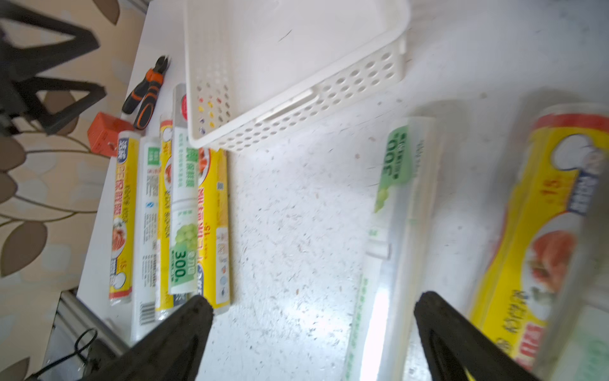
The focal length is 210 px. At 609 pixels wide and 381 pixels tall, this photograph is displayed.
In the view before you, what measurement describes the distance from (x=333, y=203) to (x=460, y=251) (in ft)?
0.41

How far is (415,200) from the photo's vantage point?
173mm

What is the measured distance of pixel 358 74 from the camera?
19.8 cm

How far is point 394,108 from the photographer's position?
0.23 metres

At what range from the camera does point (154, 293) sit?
317 millimetres

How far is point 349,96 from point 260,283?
0.24 meters

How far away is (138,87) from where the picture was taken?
1.567 ft

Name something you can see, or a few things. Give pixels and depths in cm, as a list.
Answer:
- green-label roll [395,214]: 18.0 cm

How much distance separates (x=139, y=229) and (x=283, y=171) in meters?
0.24

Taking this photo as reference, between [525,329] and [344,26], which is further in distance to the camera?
[344,26]

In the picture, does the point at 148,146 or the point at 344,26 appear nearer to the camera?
the point at 344,26

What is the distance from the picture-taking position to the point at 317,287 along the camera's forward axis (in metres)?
0.24

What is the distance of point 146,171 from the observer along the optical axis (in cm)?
35.3

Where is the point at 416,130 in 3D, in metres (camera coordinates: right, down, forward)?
(0.093, -0.045, 0.180)

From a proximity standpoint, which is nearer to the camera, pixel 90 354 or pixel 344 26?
pixel 344 26

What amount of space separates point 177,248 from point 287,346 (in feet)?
0.61

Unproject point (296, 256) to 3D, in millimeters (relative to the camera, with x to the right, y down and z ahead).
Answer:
(-12, 78, 260)

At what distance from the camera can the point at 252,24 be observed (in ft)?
1.18
